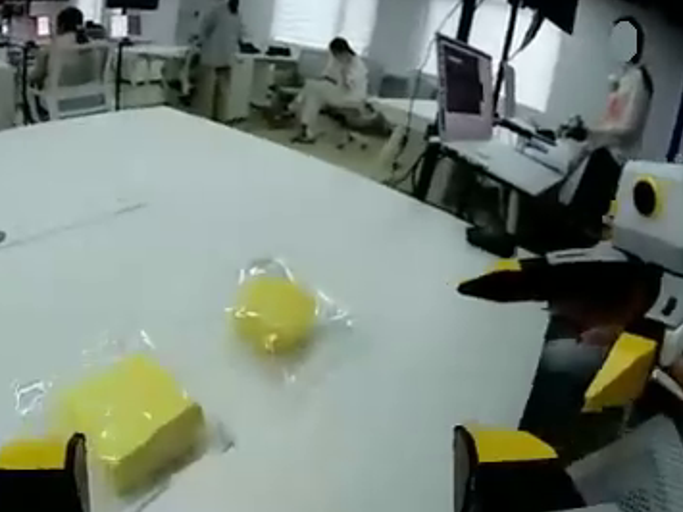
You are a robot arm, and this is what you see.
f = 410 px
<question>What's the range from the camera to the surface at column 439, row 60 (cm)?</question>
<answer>80.4 cm</answer>
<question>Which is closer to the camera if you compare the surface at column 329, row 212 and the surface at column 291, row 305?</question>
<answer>the surface at column 291, row 305</answer>
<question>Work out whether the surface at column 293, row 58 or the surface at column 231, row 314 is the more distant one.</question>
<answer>the surface at column 293, row 58</answer>
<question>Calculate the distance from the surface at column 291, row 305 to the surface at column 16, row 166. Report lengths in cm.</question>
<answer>63.8 cm</answer>
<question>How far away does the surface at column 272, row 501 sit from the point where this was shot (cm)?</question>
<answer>24.1 cm</answer>
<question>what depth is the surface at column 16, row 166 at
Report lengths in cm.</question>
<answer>58.1 cm</answer>
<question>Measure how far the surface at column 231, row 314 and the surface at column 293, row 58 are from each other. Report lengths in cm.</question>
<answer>494.3 cm</answer>
